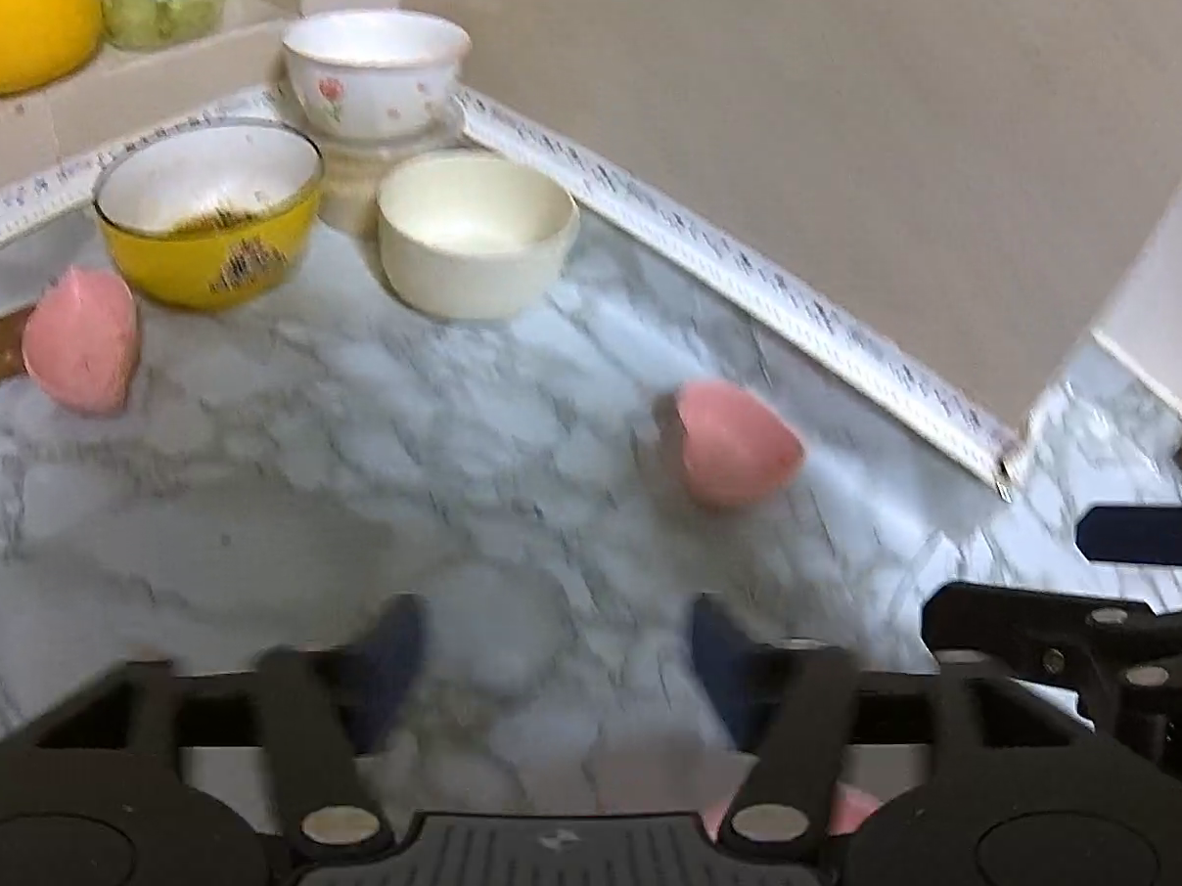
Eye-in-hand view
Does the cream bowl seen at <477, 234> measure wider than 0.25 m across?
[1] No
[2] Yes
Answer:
1
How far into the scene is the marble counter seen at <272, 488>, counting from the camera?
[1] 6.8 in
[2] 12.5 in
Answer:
2
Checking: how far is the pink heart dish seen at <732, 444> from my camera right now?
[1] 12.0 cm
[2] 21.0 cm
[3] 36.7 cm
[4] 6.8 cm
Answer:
3
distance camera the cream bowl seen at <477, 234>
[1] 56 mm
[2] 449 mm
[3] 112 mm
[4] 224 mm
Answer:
2
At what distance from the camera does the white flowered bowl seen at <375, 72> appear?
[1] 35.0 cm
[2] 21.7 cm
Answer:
1
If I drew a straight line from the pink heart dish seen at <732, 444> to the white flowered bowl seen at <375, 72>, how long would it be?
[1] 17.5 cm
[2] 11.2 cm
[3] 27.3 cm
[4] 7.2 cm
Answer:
3
